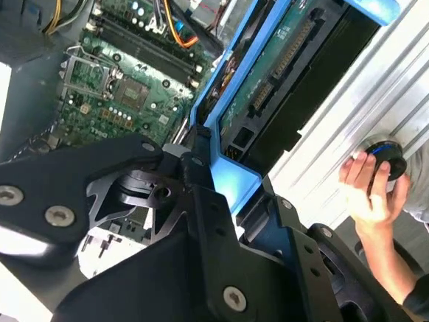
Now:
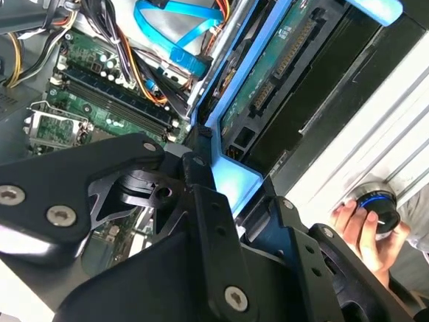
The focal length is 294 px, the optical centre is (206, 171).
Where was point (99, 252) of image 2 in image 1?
hidden
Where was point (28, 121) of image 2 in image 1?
[64, 65]
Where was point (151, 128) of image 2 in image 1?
[175, 75]
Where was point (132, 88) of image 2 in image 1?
[161, 32]
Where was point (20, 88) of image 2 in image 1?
[56, 35]
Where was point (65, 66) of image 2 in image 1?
[100, 12]
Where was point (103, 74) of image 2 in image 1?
[134, 20]
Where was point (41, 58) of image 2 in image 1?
[77, 7]
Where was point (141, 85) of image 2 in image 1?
[172, 27]
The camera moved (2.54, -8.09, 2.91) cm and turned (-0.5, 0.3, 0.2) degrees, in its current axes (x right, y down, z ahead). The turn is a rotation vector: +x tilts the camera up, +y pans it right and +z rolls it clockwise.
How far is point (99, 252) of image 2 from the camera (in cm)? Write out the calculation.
Same point in image 1: hidden, so can't triangulate
Estimated depth: about 41.2 cm
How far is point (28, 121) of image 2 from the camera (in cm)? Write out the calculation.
Same point in image 1: (64, 65)
Lens distortion: small
Corrected for the turn = (64, 65) rotated by (0.5, -0.3, -0.2) degrees = (61, 62)
Parallax in y = 62 - 121 = -59 px
Pixels from centre = 62 - 171 = -109 px
Depth = (focal length * move down - pixels from centre * move ahead) / parallax = (294 * (-8.09) - (-109) * 2.91) / (-59) = (-2378.46 - (-317.19)) / (-59) = -2061.27 / (-59) = 34.9 cm
